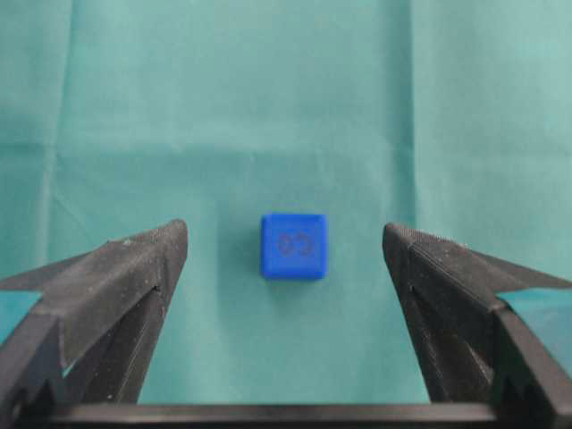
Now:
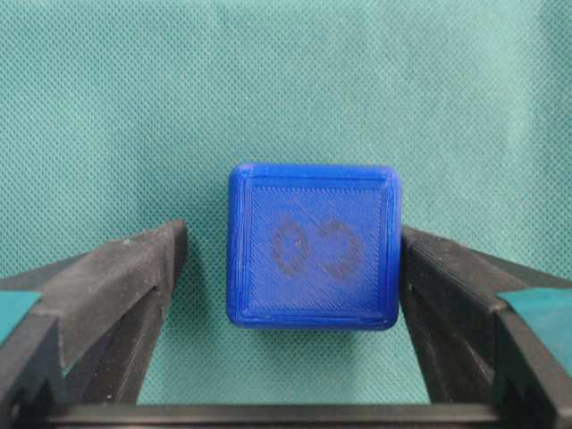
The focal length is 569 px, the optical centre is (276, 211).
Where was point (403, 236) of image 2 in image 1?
on the gripper
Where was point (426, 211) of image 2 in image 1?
[346, 237]
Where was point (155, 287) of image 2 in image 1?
on the gripper
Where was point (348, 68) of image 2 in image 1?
[310, 176]
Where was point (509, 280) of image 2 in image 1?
on the gripper
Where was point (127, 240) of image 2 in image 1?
on the gripper
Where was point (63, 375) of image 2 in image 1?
on the gripper
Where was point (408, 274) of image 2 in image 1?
on the gripper
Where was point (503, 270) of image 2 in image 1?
on the gripper
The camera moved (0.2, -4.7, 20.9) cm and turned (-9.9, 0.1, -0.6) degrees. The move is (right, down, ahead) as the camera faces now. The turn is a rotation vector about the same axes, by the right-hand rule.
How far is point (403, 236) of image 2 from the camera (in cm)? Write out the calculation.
Match in image 1: it moves with the camera, so can't triangulate
Estimated depth ≈ 14.6 cm
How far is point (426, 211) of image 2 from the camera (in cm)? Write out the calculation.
Match in image 1: (346, 237)
Lens distortion: small
With the camera's turn undone = (346, 237) rotated by (9.9, -0.1, 0.6) degrees = (346, 139)
Parallax in x = 346 − 426 = -80 px
Pixels from centre = 346 − 276 = 70 px
Depth = (focal length × move right − pixels from centre × move ahead) ÷ parallax = (569 × 0.2 − 70 × 20.9) ÷ (-80) = (113.8 − 1463) ÷ (-80) = -1349.2 ÷ (-80) = 16.9 cm
